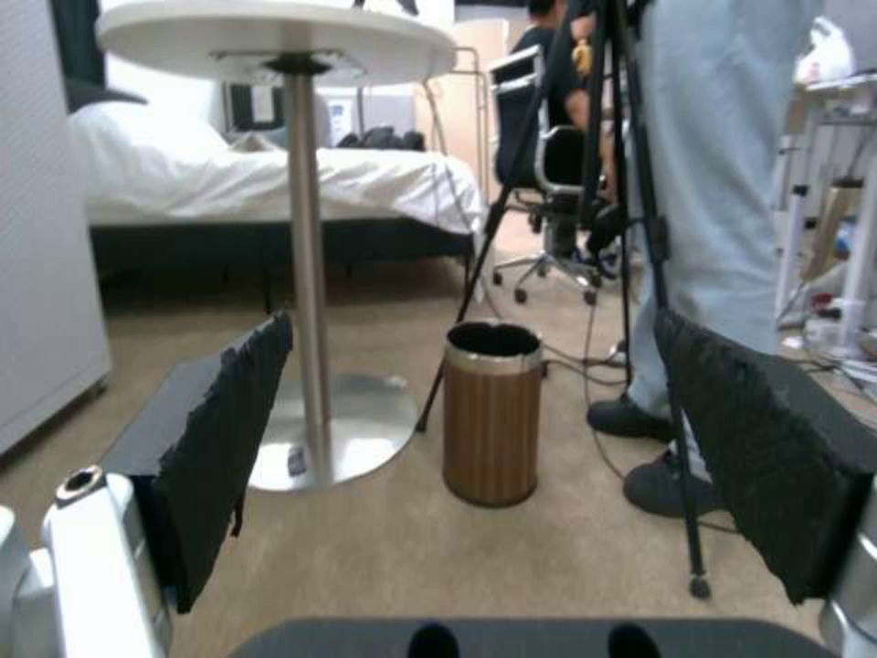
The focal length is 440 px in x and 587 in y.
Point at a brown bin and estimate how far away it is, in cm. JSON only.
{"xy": [482, 400], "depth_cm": 85.7}
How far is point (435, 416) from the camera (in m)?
1.232
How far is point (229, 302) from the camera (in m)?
2.275
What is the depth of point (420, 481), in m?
0.986
